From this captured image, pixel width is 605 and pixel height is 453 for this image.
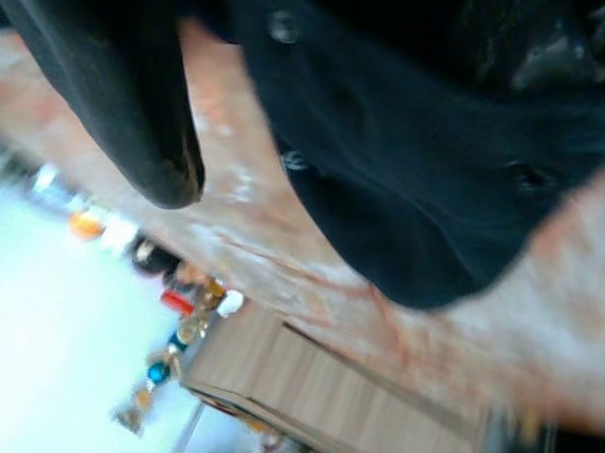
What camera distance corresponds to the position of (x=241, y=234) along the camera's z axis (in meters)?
0.501

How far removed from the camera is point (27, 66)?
32.7 centimetres

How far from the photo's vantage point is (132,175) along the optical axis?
7.9 cm

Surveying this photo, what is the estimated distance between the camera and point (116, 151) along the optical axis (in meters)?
0.071

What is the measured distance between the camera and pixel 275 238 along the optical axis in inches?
18.40

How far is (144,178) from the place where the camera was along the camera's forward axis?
7.9 cm
